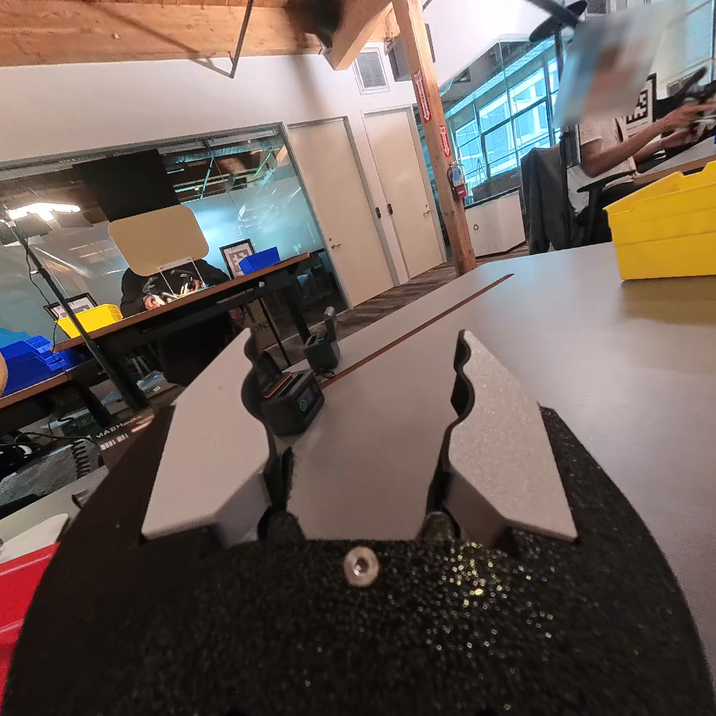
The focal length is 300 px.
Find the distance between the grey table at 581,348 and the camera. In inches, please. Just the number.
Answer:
12.1
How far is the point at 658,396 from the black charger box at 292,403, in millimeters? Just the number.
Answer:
313
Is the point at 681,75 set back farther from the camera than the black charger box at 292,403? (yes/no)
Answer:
yes
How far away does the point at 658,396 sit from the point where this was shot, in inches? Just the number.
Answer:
8.6
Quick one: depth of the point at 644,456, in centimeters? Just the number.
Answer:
18.2
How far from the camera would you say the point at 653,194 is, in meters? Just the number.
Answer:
0.441
